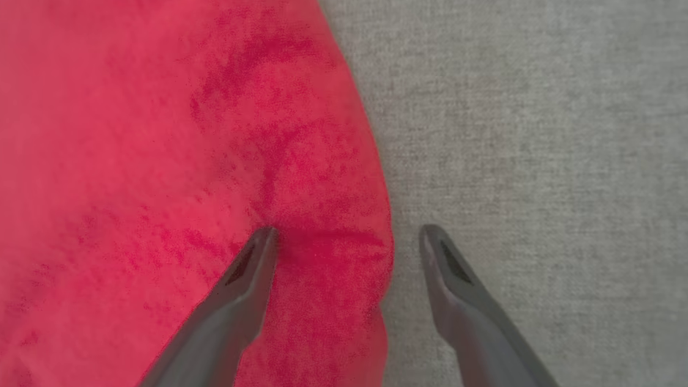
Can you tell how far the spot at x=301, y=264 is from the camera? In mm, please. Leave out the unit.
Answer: 112
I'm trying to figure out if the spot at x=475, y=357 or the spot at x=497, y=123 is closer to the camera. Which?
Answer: spot at x=475, y=357
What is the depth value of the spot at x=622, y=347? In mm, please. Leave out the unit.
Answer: 88
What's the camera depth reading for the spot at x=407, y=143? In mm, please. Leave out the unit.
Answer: 105
